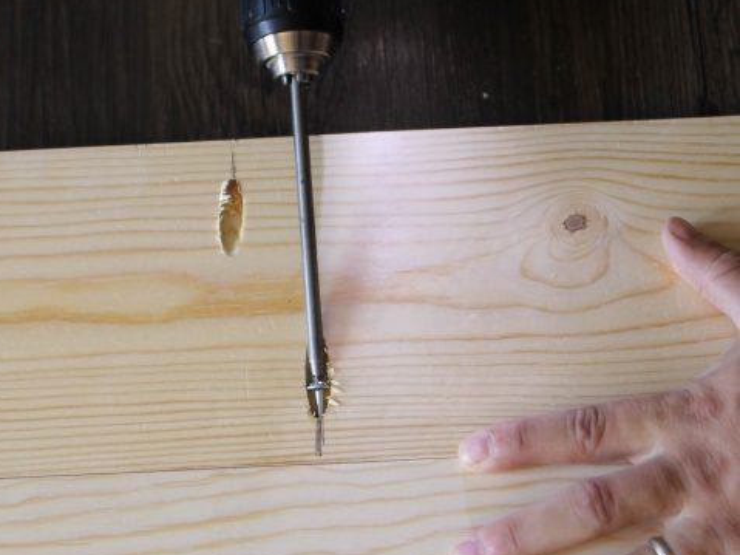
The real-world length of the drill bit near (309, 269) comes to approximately 0.13 metres.
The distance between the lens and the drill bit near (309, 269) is 0.58 metres.
